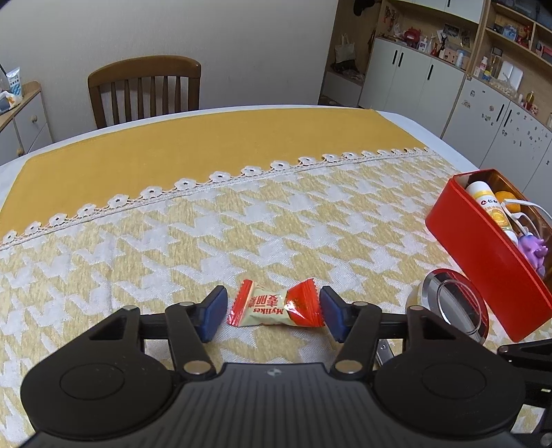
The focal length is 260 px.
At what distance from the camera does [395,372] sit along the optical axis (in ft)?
0.17

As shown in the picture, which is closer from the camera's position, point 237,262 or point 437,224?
point 237,262

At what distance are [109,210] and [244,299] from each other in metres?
0.15

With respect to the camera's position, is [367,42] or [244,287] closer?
[244,287]

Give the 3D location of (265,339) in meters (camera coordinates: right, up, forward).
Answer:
(-0.005, -0.068, 0.150)

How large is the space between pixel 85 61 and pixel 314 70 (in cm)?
102.9

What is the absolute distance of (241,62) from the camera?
916mm

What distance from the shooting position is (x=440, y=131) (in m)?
1.67

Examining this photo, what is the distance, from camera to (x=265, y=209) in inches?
9.08

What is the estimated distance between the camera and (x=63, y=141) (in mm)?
285

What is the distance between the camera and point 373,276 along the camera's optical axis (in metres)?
0.19

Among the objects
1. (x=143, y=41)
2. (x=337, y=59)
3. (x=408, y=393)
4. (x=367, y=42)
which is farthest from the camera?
(x=337, y=59)

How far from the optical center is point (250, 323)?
0.505ft

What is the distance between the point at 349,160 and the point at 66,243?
0.33m

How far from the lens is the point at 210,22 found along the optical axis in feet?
2.39

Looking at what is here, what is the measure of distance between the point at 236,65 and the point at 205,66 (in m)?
0.13

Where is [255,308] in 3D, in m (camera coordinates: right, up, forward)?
(-0.011, -0.048, 0.152)

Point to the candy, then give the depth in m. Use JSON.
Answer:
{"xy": [276, 304], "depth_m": 0.148}
